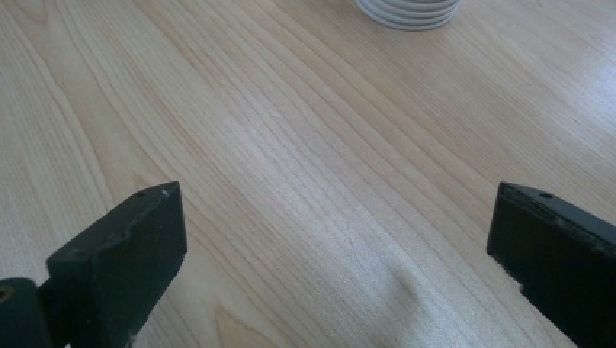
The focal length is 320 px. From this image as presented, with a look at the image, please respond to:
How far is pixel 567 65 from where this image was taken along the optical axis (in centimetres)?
19.5

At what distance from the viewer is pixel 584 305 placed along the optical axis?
65 mm

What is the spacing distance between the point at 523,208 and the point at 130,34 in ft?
0.738

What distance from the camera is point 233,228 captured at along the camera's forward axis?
0.456ft

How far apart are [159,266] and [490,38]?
0.231m

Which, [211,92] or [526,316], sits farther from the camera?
[211,92]

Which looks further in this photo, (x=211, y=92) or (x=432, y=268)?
(x=211, y=92)

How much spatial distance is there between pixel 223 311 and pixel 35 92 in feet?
0.526

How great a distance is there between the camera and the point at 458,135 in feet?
0.547

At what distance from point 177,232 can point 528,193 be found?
92 millimetres

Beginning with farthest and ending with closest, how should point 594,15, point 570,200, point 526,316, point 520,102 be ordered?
point 594,15, point 520,102, point 570,200, point 526,316

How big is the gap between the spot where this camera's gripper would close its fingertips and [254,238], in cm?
4.6

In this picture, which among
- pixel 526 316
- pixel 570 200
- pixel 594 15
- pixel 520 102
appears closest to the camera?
pixel 526 316

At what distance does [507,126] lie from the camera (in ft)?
0.559

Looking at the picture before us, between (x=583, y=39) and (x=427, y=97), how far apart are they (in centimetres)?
12.6

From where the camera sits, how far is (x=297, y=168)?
15.4cm

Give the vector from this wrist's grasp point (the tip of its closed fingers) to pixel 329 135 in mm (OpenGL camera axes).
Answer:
(2, 26, -52)

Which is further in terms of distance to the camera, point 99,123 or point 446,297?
point 99,123

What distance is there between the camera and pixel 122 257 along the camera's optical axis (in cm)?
6.3

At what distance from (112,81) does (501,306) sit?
0.222 m

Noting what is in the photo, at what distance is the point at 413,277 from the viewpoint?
131mm

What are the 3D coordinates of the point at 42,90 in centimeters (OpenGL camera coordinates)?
(-14.6, 4.6, -17.3)

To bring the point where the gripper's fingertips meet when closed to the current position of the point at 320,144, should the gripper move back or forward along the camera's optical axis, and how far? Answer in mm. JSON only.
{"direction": "forward", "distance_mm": 49}

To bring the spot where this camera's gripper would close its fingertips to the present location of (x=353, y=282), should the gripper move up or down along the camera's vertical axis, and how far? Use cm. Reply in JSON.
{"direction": "down", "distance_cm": 3.8}

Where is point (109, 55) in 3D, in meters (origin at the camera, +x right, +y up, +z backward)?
(-0.118, 0.070, -0.187)

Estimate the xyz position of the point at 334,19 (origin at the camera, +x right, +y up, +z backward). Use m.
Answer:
(0.018, 0.103, -0.209)

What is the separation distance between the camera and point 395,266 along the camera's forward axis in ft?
0.437
